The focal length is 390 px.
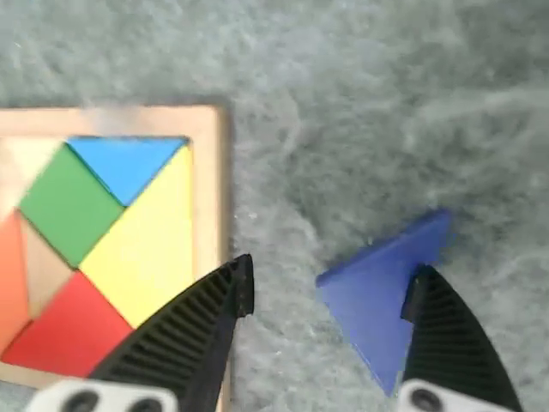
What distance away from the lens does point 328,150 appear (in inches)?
5.58

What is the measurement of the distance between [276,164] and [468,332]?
0.085 meters

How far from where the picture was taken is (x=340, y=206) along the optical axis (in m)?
0.145

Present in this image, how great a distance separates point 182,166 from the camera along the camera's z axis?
0.152 m

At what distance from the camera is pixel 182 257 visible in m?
0.160

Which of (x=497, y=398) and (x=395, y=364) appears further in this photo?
(x=395, y=364)

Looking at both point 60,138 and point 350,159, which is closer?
point 350,159

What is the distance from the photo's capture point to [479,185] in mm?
128

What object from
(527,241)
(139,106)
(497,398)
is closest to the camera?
(497,398)

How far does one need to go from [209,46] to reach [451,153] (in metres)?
0.095

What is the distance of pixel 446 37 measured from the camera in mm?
122

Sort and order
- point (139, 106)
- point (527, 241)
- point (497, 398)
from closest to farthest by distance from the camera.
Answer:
point (497, 398)
point (527, 241)
point (139, 106)

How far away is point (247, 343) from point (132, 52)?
0.132 metres

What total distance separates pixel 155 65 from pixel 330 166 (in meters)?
0.082

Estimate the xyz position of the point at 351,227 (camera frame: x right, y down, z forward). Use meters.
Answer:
(0.030, 0.010, 0.145)

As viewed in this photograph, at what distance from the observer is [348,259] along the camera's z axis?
14.6 centimetres

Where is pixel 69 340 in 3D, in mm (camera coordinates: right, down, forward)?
(-97, 67, 188)

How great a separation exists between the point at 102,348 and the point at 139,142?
10.0 cm

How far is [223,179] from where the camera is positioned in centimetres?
15.3

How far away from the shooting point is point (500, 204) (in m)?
0.127

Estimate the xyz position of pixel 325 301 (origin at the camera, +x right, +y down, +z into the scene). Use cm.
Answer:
(2.0, 3.7, 14.3)

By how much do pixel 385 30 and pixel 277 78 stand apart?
0.130 feet

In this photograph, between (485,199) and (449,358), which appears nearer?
(449,358)
